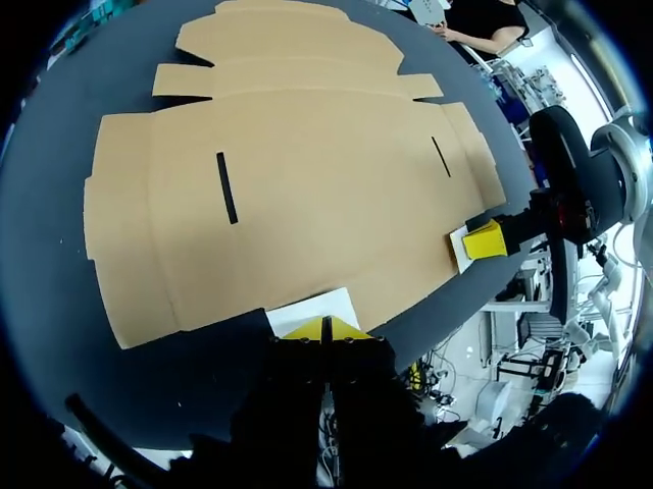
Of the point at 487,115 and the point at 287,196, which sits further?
the point at 487,115

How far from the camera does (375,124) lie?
15.3 centimetres

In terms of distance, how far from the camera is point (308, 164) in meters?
0.125

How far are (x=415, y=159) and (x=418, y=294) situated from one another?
0.109 meters

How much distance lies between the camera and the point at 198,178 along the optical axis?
0.326 ft

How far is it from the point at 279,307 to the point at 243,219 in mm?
49

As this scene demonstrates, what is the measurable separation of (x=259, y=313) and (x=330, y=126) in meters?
0.127

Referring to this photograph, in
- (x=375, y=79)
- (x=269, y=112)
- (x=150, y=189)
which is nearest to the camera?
(x=150, y=189)

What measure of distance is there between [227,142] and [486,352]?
2.075m

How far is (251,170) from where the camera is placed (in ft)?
0.366

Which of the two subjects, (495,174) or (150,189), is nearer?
(150,189)

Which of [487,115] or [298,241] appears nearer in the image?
[298,241]

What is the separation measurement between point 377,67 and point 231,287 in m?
0.249

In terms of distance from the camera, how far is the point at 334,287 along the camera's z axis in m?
0.116

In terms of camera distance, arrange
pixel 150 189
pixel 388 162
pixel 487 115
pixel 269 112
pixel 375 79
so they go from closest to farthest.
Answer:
1. pixel 150 189
2. pixel 269 112
3. pixel 388 162
4. pixel 375 79
5. pixel 487 115

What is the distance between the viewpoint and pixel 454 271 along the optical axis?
0.505 ft

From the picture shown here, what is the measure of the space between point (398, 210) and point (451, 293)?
85mm

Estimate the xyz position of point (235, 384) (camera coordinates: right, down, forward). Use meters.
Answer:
(-0.050, 0.078, 0.088)

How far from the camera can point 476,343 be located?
1226 mm

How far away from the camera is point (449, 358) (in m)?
1.107

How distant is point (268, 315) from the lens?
10.2cm

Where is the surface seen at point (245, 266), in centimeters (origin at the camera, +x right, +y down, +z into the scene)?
(-4.1, 1.3, 10.2)

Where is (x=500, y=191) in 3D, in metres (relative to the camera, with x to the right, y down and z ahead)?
(0.197, -0.056, 0.184)
